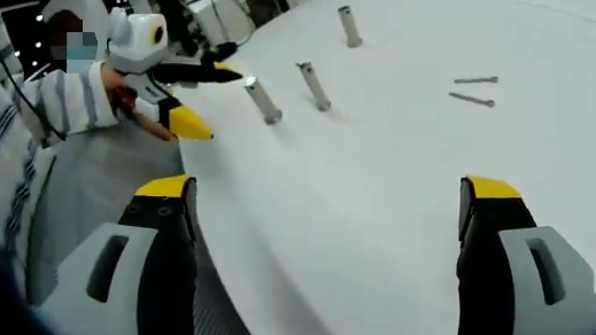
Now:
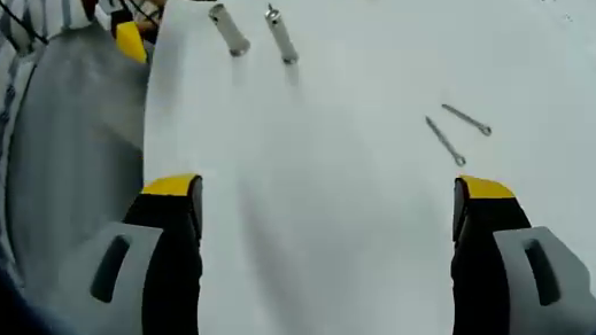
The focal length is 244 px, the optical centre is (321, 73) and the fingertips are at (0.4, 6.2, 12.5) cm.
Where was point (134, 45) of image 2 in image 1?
[193, 125]
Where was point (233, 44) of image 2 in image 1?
[269, 112]
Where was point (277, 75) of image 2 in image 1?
[320, 121]
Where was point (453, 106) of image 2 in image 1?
[462, 78]
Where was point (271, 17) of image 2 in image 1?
[305, 66]
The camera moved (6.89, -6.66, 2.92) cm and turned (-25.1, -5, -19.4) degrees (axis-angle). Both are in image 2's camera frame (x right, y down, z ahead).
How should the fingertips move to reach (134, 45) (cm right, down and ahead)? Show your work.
In image 1: (193, 125)
Lens distortion: too large to triangulate
Depth by eye ≈ 17.7 cm
Right of the camera ≈ -17.3 cm
Down from the camera ≈ -2.6 cm
From the fingertips = (right, down, depth) - fingertips = (-17.3, -2.6, 17.7) - (0.4, 6.2, 12.5) = (-17.7, -8.8, 5.2) cm
Between the fingers? no
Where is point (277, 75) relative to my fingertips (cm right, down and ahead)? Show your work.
In image 1: (320, 121)
Lens distortion: small
With the camera's turn undone = (320, 121) rotated by (25.1, 5, 19.4) degrees = (344, 15)
Shift in x = 344 - 277 = 67 px
Pixels from centre = 344 - 321 = 23 px
Depth = (focal length · move right - pixels from centre · move ahead) / shift = (244 · 6.89 - 23 · 2.92) / 67 = (1681.16 - 67.16) / 67 = 1614 / 67 = 24.1 cm
Right of the camera = (x - centre x) · depth / focal length = (277 - 321) · 24.1 / 244 = -4.3 cm
Down from the camera = (y - centre y) · depth / focal length = (75 - 73) · 24.1 / 244 = 0.2 cm
From the fingertips = (right, down, depth) - fingertips = (-4.3, 0.2, 24.1) - (0.4, 6.2, 12.5) = (-4.7, -6.0, 11.6) cm
Between the fingers? no
